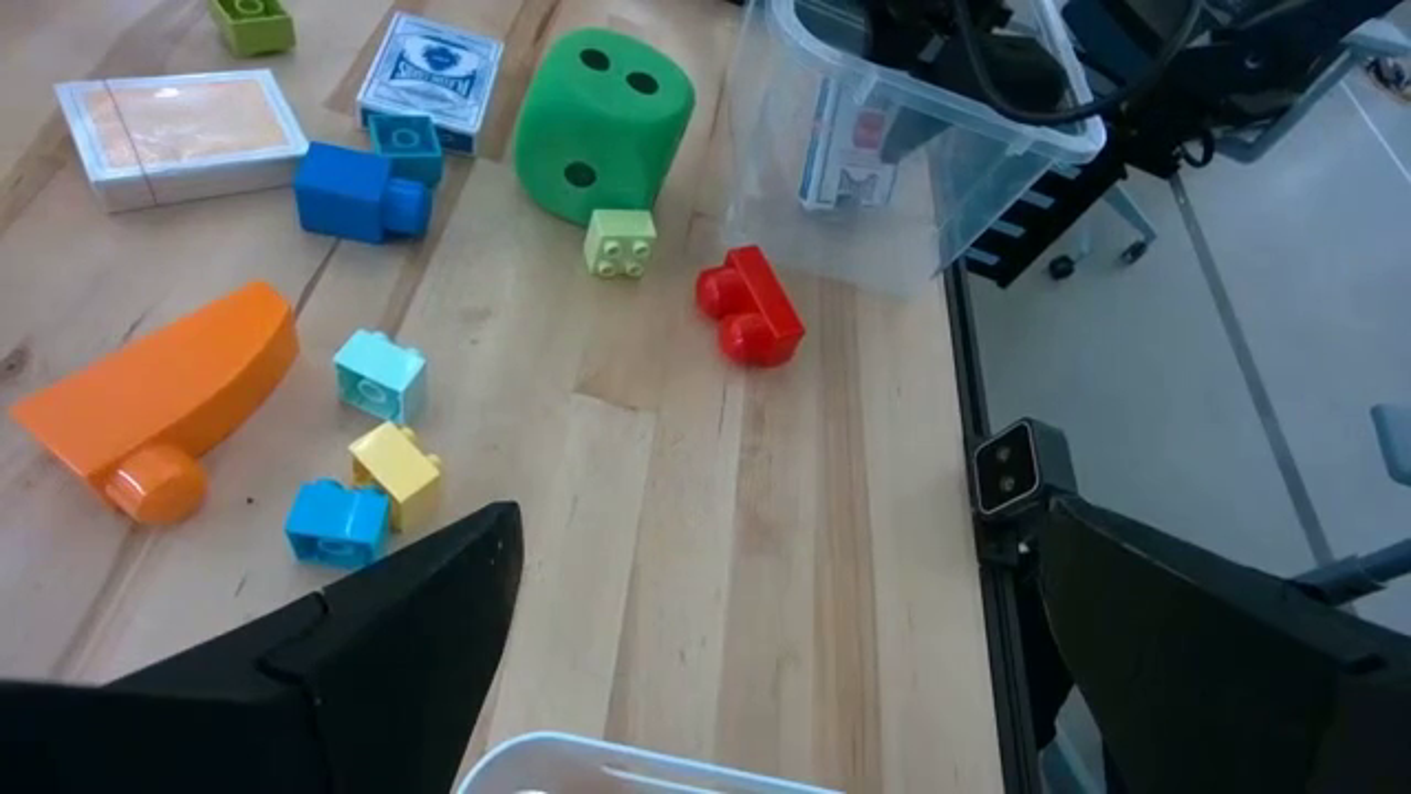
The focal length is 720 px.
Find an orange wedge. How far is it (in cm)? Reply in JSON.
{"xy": [153, 402], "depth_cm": 26.0}
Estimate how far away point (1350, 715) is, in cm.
5.8
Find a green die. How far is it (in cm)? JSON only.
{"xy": [600, 120], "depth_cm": 35.9}
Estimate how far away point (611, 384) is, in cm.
36.7
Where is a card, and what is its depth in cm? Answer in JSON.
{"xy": [179, 129], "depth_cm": 33.9}
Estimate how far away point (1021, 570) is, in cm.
38.3
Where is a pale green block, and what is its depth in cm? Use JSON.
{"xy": [620, 239], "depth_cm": 38.3}
